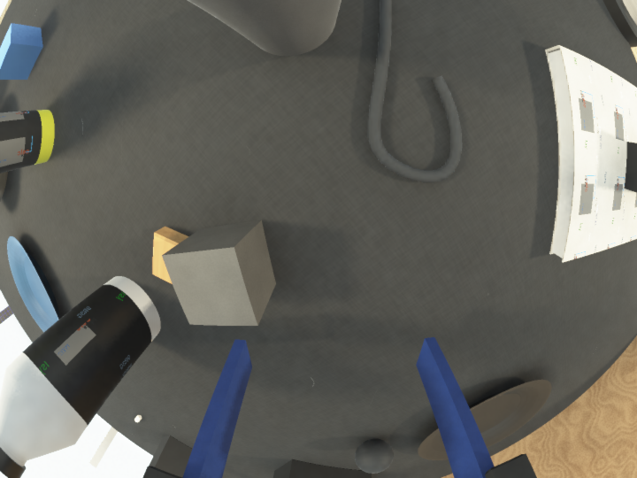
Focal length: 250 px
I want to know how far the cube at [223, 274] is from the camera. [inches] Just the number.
4.0
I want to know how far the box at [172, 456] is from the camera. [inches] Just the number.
9.7
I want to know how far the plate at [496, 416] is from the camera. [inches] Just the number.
7.7
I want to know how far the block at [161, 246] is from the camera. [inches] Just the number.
5.1
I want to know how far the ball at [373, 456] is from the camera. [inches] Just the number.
7.1
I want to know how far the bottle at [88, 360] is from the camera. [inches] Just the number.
3.6
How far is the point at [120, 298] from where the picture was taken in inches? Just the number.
5.5
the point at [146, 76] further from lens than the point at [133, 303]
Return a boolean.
False
